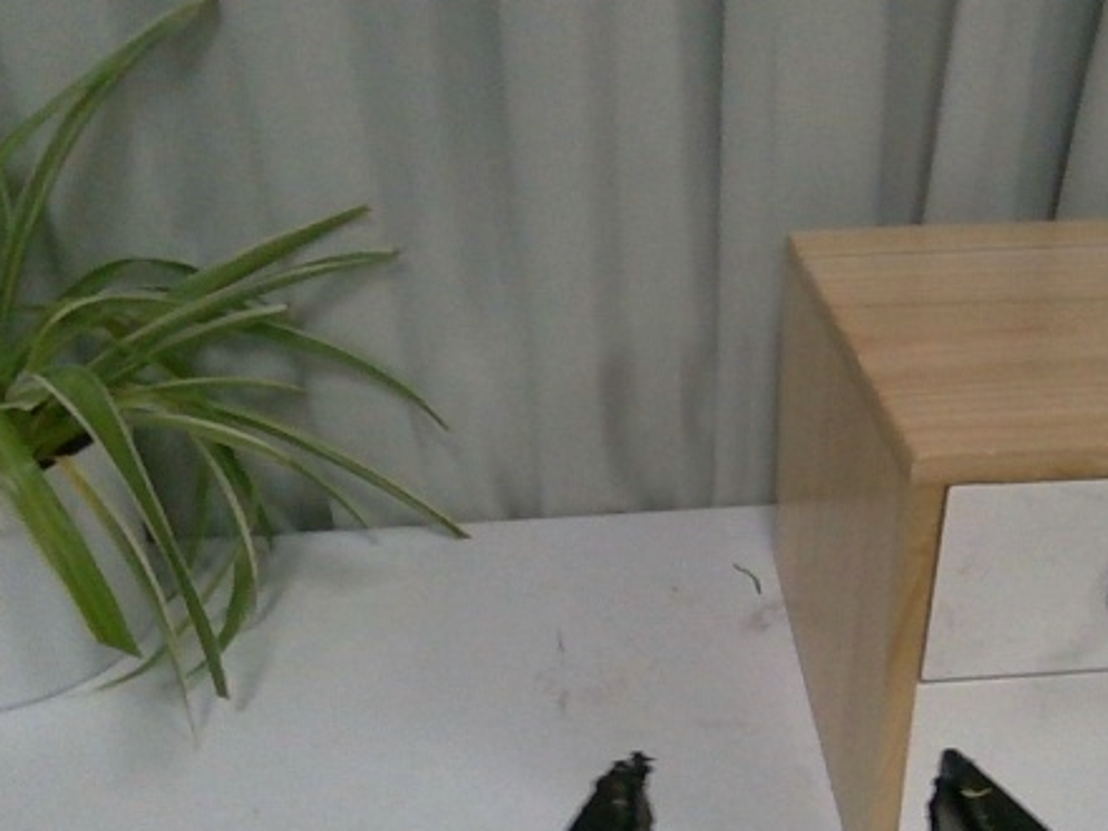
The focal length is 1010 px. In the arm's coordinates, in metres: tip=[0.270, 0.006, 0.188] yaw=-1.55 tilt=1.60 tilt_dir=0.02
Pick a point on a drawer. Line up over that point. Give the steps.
Drawer: at (1031, 552)
Going straight down, the gripper lands: below the picture
Offset right in the picture ≈ 0.110 m
Offset up in the picture ≈ 0.205 m
Picture right, in the arm's axes = (cos(yaw), sin(yaw)) = (cos(-1.55), sin(-1.55)) = (0.021, -1.000)
Picture up, in the arm's axes = (-sin(yaw), cos(yaw)) = (1.000, 0.021)
Move = offset right · picture right + offset up · picture up = 0.110 · (0.021, -1.000) + 0.205 · (1.000, 0.021) = (0.207, -0.106) m
Goal = tip + move = (0.270, 0.006) + (0.207, -0.106) = (0.477, -0.100) m
Distance to move = √(0.207² + (-0.106)²) = 0.233 m
Lined up before the move (within 0.02 m)? 0.233 ≥ 0.02, so no
